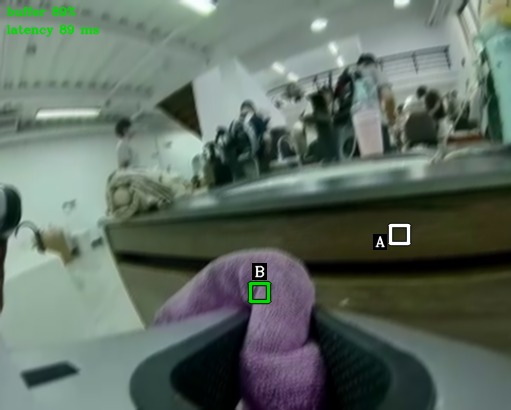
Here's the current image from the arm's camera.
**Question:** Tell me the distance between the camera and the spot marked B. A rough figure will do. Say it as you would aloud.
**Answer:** four inches

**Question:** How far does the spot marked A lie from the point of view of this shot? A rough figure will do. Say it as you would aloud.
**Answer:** six inches

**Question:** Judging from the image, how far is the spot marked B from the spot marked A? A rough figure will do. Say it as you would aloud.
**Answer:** five inches

